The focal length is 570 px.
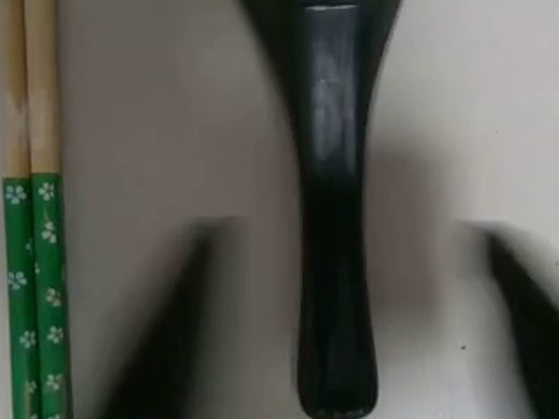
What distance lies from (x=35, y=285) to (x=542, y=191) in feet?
0.474

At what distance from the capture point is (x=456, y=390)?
0.165 metres

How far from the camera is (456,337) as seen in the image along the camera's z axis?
0.536 feet

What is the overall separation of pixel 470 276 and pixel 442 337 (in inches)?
0.78

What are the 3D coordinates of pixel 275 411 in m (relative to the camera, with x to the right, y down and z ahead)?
(-0.001, 0.059, 0.165)

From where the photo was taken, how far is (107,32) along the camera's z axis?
0.165m

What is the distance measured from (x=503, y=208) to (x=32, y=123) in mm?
134

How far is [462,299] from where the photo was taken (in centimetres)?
16.3

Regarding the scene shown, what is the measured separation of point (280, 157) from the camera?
0.163 metres

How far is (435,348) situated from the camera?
0.164 m

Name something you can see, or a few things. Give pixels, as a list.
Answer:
- black spoon (334, 199)

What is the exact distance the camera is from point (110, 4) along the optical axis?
0.542 ft

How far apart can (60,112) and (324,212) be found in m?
0.084

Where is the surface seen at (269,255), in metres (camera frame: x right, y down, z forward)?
(-0.003, 0.013, 0.163)

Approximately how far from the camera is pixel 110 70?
166 millimetres
